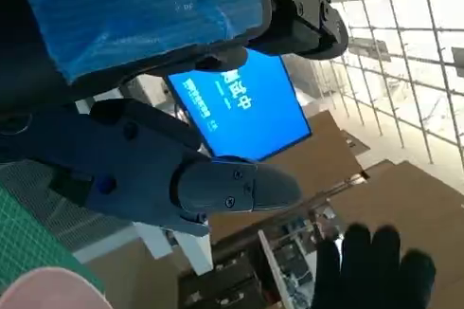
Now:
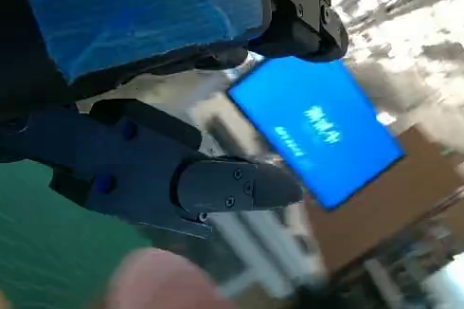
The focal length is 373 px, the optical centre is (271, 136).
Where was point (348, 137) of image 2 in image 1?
[261, 106]
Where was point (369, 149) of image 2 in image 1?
[280, 122]
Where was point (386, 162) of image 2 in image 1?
[294, 138]
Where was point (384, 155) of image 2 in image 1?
[294, 131]
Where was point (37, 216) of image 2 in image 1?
out of view
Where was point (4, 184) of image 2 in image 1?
out of view
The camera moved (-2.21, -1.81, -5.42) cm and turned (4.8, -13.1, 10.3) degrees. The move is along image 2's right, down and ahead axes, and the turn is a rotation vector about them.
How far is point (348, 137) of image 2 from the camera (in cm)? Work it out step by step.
Same point in image 1: (261, 106)
Lens distortion: small
Corrected for the turn = (261, 106) rotated by (-4.8, 13.1, -10.3) degrees = (344, 132)
Shift in y = 132 - 137 = -5 px, too small to triangulate
Depth by eye ≈ 125.0 cm
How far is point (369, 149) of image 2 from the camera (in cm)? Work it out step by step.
Same point in image 1: (280, 122)
Lens distortion: small
Corrected for the turn = (280, 122) rotated by (-4.8, 13.1, -10.3) degrees = (367, 144)
Shift in y = 144 - 149 = -5 px, too small to triangulate
Depth by eye ≈ 127.0 cm
